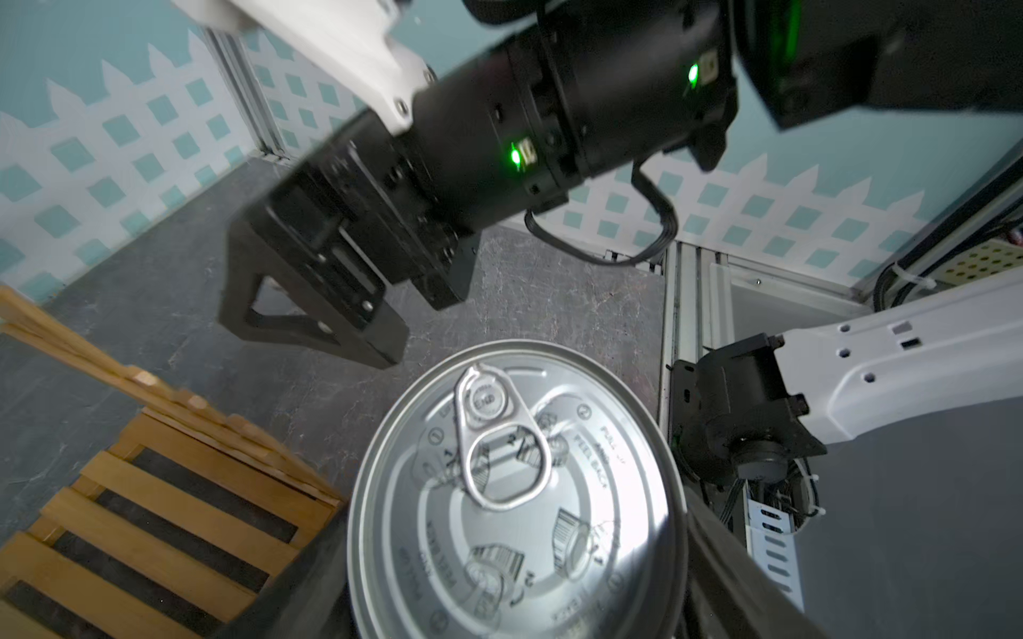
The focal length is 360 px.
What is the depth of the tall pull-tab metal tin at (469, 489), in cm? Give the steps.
True size: about 7.7 cm
Edge pixels: (355, 489), (681, 489)
Apparent size = 681 - 355 = 326 px
Distance = focal length * true size / apparent size = 360 * 7.7 / 326 = 8.5 cm
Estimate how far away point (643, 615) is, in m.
0.07
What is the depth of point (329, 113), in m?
0.59
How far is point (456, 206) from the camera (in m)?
0.13
